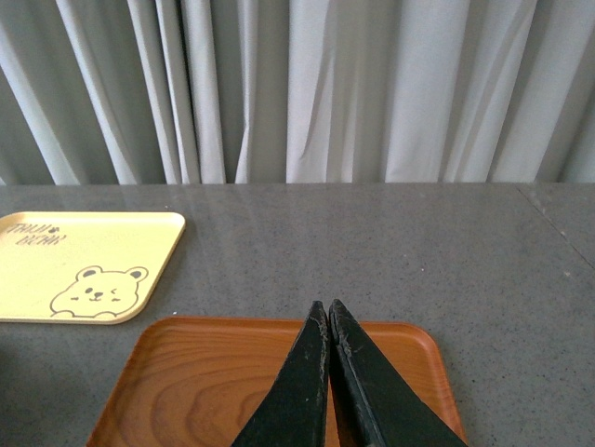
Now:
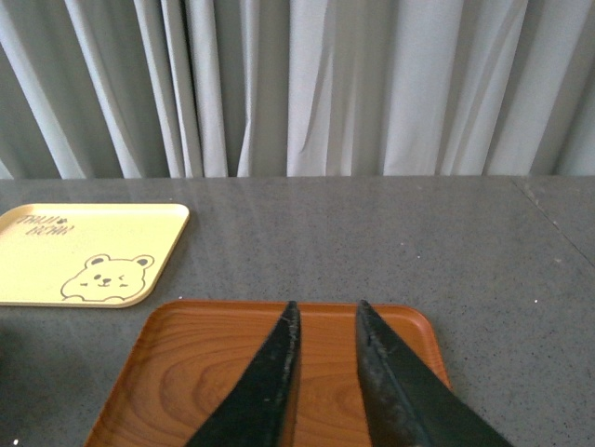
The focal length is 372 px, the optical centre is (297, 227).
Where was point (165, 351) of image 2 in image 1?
[157, 372]
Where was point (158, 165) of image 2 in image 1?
[154, 170]
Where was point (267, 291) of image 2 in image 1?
[265, 306]
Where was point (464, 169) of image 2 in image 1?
[468, 176]
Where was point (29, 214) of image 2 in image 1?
[20, 223]
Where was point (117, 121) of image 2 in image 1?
[112, 126]
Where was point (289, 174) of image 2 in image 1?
[289, 181]
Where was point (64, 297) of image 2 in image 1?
[53, 312]
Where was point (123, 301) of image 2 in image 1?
[114, 317]
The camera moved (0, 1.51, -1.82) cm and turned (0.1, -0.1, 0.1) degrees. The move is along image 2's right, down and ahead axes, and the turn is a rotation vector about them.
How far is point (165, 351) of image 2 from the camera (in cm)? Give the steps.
Same point in image 1: (157, 372)
Lens distortion: small
With the camera's turn undone = (157, 372) rotated by (-0.1, 0.1, -0.1) degrees = (158, 373)
Shift in y = 373 - 351 = 22 px
Pixels from centre = 373 - 227 = 146 px
Depth = (focal length · move down - pixels from centre · move ahead) / shift = (372 · 1.51 - 146 · (-1.82)) / 22 = (561.72 - (-265.72)) / 22 = 827.44 / 22 = 37.6 cm
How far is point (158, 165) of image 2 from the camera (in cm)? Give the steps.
Same point in image 1: (154, 170)
Lens distortion: small
With the camera's turn undone = (154, 170) rotated by (-0.1, 0.1, -0.1) degrees = (155, 171)
Shift in y = 171 - 165 = 6 px, too small to triangulate
Depth ≈ 74.2 cm
